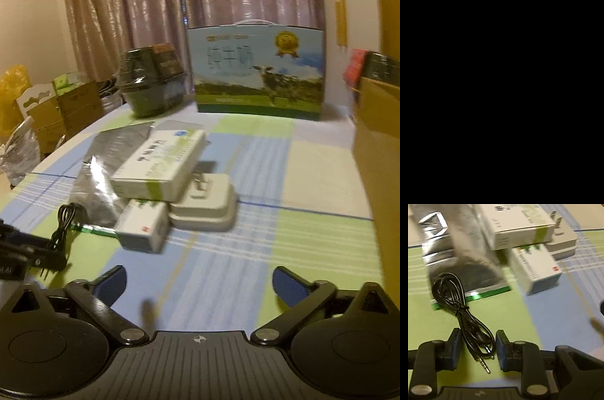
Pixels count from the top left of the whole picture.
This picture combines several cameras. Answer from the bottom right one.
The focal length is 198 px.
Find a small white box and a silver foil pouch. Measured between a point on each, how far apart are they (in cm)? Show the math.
Small white box: pixel (536, 271), depth ≈ 18.7 cm
Silver foil pouch: pixel (451, 234), depth ≈ 18.6 cm
Difference in the image plane ≈ 9.0 cm
Depth difference = 18.7 - 18.6 = 0.1 cm
Straight-line distance = √(difference in the image plane² + depth difference²) = √(9.0² + 0.1²) = 9.0 cm
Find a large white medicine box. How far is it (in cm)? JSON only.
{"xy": [510, 210], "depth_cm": 20.2}
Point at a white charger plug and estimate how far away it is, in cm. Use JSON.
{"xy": [563, 239], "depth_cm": 21.8}
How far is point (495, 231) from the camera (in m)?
0.182
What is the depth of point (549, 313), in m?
0.189
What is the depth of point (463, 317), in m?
0.164
